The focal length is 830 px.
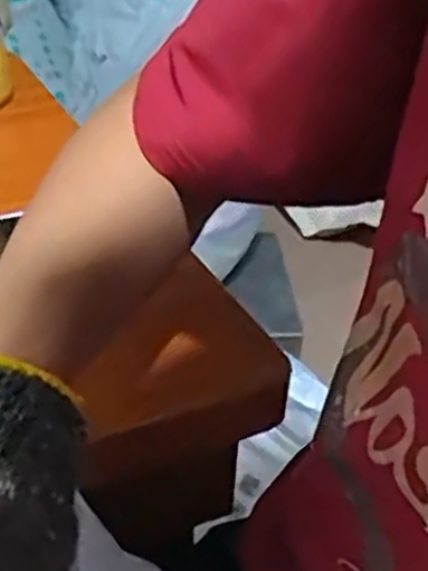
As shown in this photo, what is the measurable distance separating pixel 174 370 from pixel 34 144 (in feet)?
0.900

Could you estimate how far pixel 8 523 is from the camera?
0.193 m

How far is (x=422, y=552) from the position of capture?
0.889 ft

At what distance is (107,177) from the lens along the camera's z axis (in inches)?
12.76

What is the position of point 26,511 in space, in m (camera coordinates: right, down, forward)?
(-0.046, 0.056, 0.197)

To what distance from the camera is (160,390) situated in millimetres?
391

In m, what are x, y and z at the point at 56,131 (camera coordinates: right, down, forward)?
(-0.118, -0.114, 0.627)

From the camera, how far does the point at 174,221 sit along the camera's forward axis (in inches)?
13.25

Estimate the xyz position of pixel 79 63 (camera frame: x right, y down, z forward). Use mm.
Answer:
(-190, -309, 1192)

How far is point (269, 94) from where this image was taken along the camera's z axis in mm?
287

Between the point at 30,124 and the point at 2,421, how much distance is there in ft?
1.469

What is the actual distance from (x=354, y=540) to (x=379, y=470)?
5.4 cm

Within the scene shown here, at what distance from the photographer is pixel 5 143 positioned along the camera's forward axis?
1.941ft

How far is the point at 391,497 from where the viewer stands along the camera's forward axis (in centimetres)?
27.0

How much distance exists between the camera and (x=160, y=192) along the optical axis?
0.332 metres
